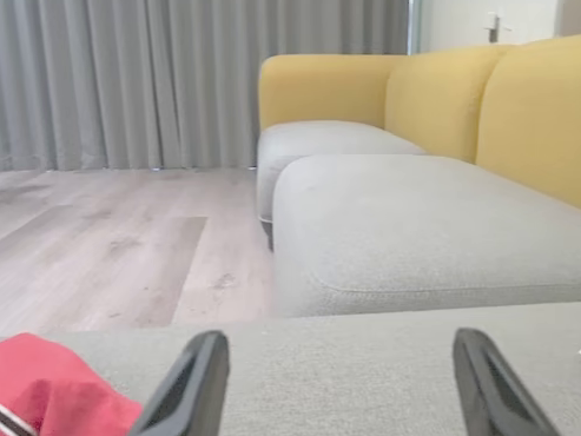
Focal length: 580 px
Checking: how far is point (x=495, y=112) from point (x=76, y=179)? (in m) Approximately 2.5 m.
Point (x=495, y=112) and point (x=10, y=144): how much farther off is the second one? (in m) by 2.1 m
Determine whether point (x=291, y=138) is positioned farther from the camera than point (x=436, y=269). Yes
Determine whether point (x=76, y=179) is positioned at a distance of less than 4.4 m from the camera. Yes
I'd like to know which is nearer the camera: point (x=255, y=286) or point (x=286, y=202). Point (x=286, y=202), by the look of it.
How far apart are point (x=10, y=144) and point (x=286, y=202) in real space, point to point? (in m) ~3.0 m
